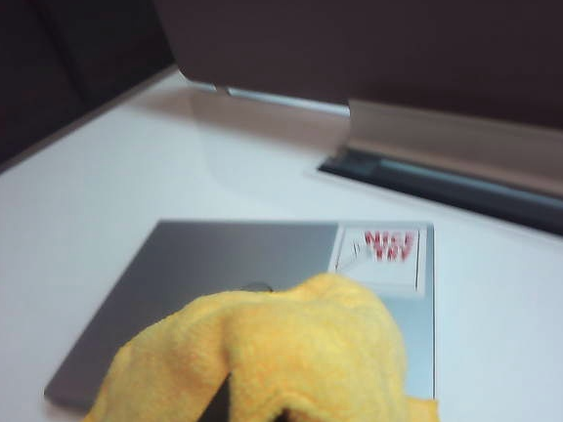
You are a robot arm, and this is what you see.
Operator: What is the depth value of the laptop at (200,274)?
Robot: 18.3 inches
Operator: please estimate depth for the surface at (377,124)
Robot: 24.0 inches
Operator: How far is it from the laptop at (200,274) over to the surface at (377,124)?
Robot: 12.6 inches
